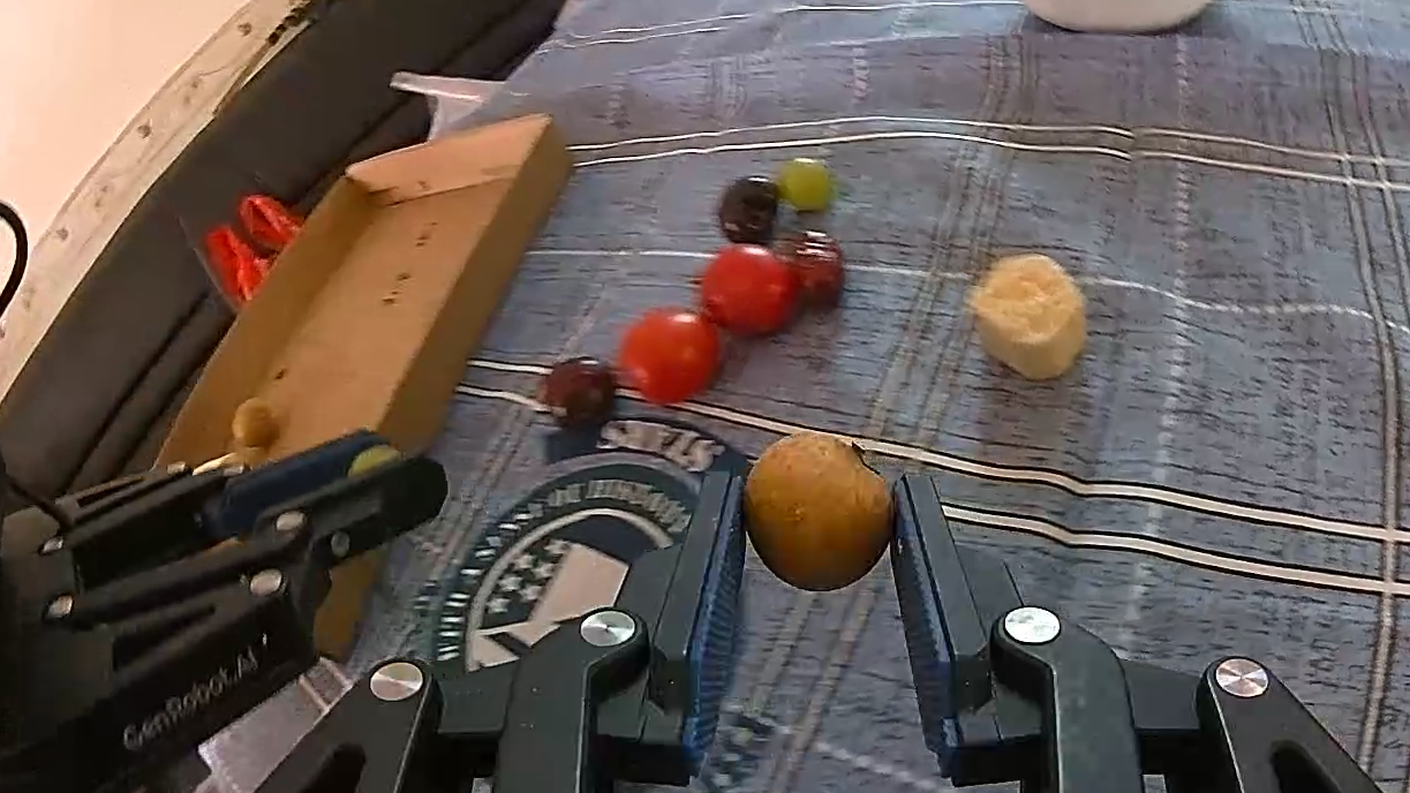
With pixel columns counted from the left edge, is the blue plaid cloth at column 1341, row 440's column minus the centre column positive or negative? positive
The blue plaid cloth at column 1341, row 440 would end up on which side, right or left, if the picture were turned through 360°? right
